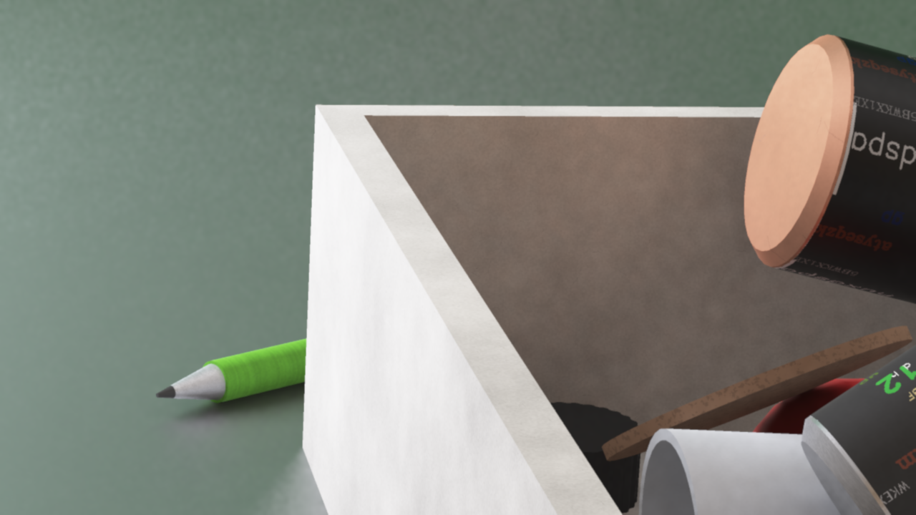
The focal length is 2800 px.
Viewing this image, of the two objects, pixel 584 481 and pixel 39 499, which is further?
pixel 39 499

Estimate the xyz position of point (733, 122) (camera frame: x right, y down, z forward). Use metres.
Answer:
(0.092, -0.045, 0.934)

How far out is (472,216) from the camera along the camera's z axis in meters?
0.93

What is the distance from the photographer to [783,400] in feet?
2.71

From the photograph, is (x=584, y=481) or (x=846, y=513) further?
(x=846, y=513)

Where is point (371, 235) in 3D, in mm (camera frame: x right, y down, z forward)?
(-25, -6, 812)

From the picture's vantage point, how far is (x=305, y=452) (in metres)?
0.95

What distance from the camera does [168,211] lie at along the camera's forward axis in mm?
1224

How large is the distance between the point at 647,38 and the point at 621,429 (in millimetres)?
739

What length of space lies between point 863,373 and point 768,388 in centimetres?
24.3

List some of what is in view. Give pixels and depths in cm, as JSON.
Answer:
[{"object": "coaster", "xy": [763, 390], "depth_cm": 73.6}]

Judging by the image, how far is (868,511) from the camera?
0.66 m

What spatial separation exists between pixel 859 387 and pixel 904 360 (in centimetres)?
1.2

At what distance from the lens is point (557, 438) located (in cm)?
62.9

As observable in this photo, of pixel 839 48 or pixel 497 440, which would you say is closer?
pixel 497 440

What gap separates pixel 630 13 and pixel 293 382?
0.73 m

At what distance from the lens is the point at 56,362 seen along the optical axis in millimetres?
1025

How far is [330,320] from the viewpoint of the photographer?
2.923 feet
